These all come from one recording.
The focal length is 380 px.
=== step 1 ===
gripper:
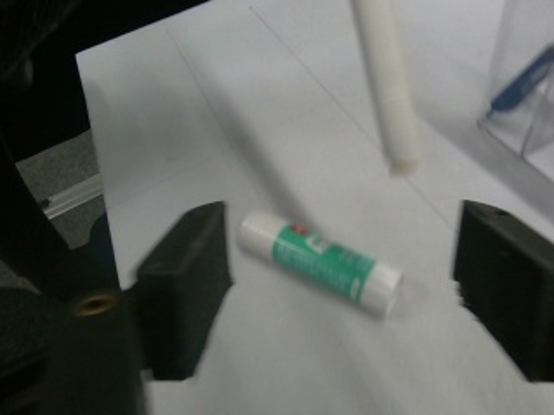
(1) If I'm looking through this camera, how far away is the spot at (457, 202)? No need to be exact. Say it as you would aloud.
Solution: Twenty-three centimetres.
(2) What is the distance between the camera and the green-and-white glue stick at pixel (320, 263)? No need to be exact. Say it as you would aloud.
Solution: Twenty centimetres.
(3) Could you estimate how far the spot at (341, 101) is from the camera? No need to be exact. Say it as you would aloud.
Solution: Thirty-one centimetres.
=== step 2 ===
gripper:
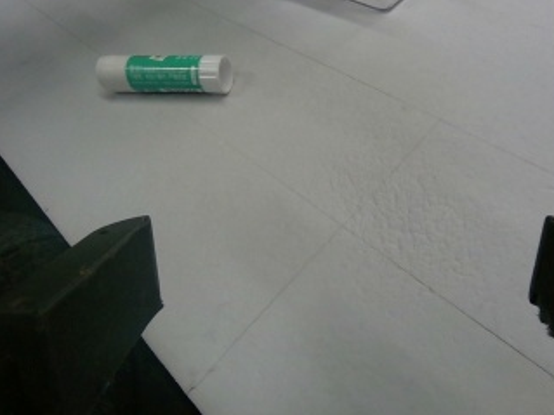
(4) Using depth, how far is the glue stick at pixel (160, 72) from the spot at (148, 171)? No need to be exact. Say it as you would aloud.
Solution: Seven centimetres.
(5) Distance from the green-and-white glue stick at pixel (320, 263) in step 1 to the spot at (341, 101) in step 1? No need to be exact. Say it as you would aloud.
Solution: Sixteen centimetres.
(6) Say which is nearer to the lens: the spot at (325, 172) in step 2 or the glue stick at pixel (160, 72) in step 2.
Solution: The spot at (325, 172) in step 2.
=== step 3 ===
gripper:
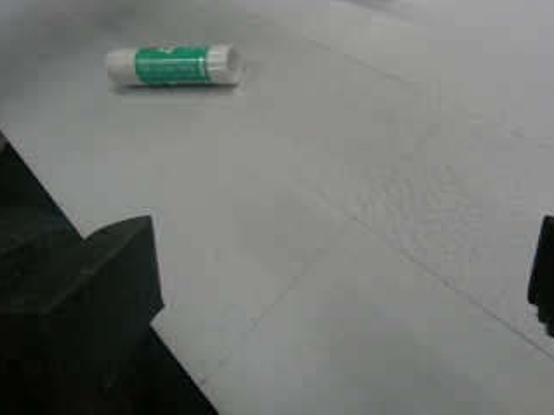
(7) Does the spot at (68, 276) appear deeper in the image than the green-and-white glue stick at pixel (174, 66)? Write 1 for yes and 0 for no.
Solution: 0
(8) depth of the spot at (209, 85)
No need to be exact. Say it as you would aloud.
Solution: Twenty-seven centimetres.
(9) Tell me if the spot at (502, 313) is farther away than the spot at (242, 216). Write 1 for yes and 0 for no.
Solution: 0
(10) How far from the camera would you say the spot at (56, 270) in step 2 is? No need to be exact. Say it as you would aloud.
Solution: Seven centimetres.
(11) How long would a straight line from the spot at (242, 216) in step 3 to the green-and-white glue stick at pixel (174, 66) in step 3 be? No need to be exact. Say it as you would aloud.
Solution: Twelve centimetres.
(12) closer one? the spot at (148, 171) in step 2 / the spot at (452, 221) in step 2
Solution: The spot at (452, 221) in step 2.
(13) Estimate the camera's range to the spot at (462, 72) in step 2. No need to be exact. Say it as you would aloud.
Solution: Twenty-four centimetres.
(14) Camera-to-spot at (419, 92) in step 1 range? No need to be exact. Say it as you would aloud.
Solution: Twenty-nine centimetres.
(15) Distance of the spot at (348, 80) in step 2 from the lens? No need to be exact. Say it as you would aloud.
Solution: Twenty-five centimetres.
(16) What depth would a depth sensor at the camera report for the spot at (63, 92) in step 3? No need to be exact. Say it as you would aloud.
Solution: Thirty-two centimetres.
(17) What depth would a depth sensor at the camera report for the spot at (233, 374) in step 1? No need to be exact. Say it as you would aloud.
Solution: Twenty centimetres.
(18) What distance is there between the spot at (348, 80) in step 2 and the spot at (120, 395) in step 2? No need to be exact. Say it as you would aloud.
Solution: Twenty-two centimetres.
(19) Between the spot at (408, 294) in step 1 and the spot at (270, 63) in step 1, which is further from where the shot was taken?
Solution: The spot at (270, 63) in step 1.
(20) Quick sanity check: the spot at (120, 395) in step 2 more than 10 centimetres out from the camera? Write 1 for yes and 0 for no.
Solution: 1
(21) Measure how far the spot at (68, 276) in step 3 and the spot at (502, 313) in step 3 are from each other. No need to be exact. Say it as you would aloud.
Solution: Sixteen centimetres.
